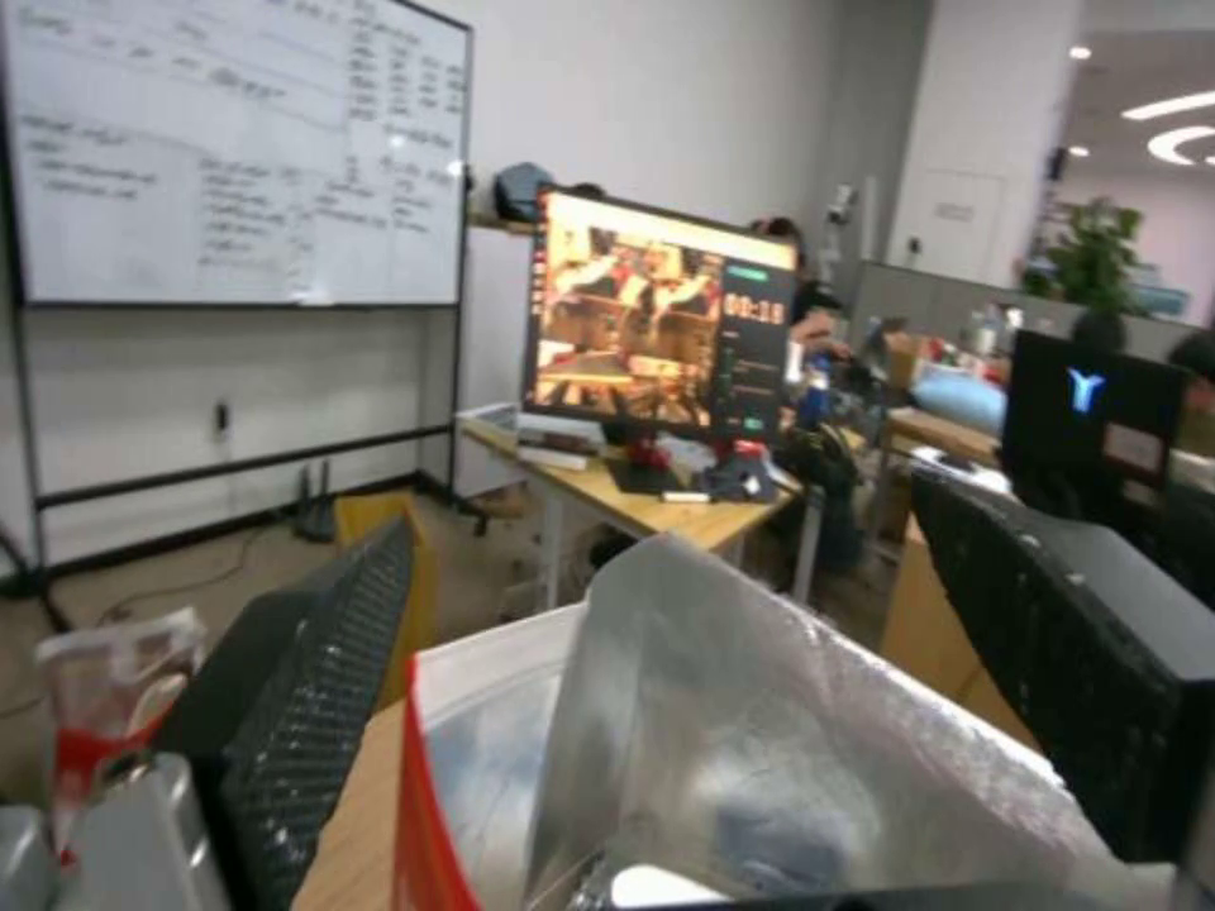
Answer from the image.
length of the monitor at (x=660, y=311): 0.59 metres.
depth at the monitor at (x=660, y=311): 1.35 metres.
